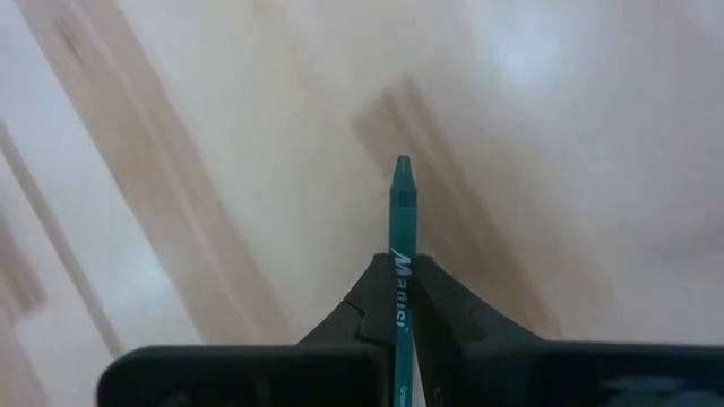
**Question:** please estimate depth for the teal-green pen at pixel <402, 215>
**Answer:** About 10.3 cm.

**Question:** I want to know how far the spot at pixel <428, 173> is from the camera.
**Answer:** About 11.1 cm.

**Question:** Answer this for the image: the spot at pixel <514, 292> closer to the camera than the spot at pixel <140, 211>? Yes or no?
**Answer:** Yes.

**Question:** Is the spot at pixel <321, 19> less than 6.3 cm from the camera? Yes or no?
**Answer:** No.

**Question:** Judging by depth only, is the spot at pixel <48, 276> nearer to the viewer than the spot at pixel <672, 372>? Yes or no?
**Answer:** No.

**Question:** I'd like to know the distance between the teal-green pen at pixel <402, 215> and the spot at pixel <48, 276>.
**Answer:** About 15.5 cm.

**Question:** What's the camera's distance to the spot at pixel <225, 123>?
**Answer:** About 12.6 cm.

